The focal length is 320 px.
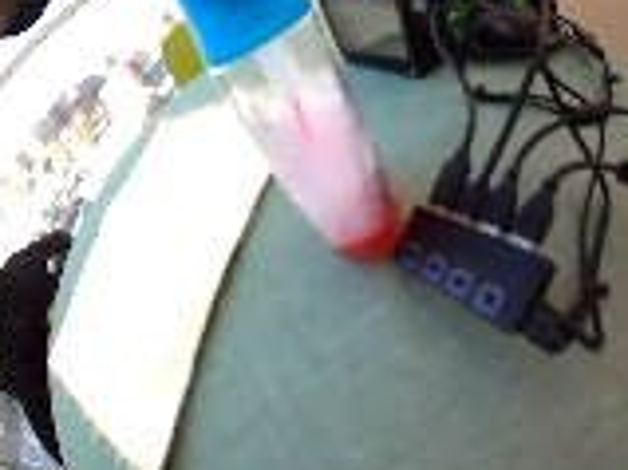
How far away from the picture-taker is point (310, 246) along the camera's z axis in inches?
9.04

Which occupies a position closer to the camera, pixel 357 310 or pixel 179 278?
pixel 357 310

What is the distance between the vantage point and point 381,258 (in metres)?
0.20

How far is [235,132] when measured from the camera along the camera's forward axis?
338 millimetres

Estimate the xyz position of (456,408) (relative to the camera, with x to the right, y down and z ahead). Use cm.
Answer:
(7.3, 9.1, 14.2)

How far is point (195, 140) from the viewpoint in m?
0.37

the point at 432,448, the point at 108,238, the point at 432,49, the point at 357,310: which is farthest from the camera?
the point at 108,238

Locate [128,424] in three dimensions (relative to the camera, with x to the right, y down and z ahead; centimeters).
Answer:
(-16.3, 15.9, 21.6)

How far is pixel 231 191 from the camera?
0.29m

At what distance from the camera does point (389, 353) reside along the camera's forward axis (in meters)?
0.17

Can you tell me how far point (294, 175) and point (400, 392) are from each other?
0.13 metres

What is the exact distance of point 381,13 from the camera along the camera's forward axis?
0.25 metres

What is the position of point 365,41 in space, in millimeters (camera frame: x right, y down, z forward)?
(48, -198, 290)

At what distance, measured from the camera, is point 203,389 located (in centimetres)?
20.7

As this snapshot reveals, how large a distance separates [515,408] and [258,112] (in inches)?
7.44

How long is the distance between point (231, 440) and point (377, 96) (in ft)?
0.99

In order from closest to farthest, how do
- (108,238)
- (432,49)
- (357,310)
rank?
(357,310) → (432,49) → (108,238)

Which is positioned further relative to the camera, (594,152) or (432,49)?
(432,49)

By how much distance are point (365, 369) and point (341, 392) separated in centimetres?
2.0

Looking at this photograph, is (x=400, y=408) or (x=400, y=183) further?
(x=400, y=183)

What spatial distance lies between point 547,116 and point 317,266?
217 millimetres

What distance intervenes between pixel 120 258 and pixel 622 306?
1.440 feet

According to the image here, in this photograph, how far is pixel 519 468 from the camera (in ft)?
0.36
